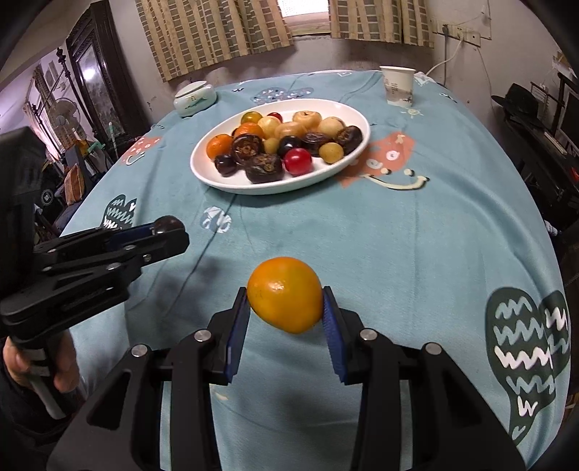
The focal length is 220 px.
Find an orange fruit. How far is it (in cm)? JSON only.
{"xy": [286, 294], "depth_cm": 10.1}
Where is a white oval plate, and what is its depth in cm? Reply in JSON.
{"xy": [315, 173], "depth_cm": 20.7}
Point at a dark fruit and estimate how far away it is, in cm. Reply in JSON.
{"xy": [167, 225], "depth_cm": 15.6}
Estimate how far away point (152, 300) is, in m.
0.19
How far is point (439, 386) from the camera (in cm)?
4.4
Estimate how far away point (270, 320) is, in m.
0.10
